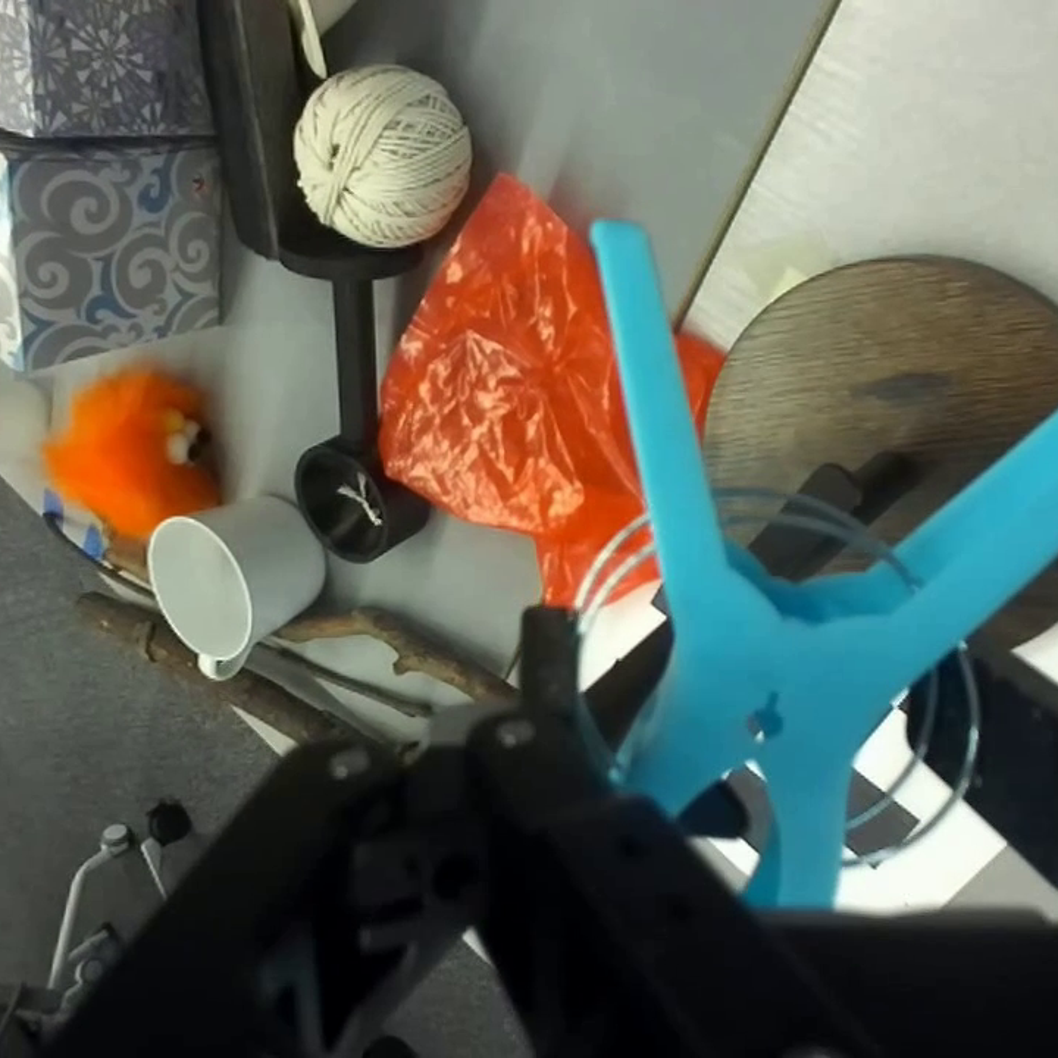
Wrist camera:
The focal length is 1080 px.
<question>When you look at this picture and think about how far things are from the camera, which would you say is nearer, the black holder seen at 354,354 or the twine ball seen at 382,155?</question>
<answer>twine ball</answer>
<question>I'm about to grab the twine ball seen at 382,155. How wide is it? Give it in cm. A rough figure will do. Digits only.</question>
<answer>8</answer>
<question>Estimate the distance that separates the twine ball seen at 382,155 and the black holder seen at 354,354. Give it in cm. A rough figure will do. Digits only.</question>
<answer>11</answer>
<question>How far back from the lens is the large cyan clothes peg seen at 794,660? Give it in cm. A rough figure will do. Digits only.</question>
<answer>15</answer>
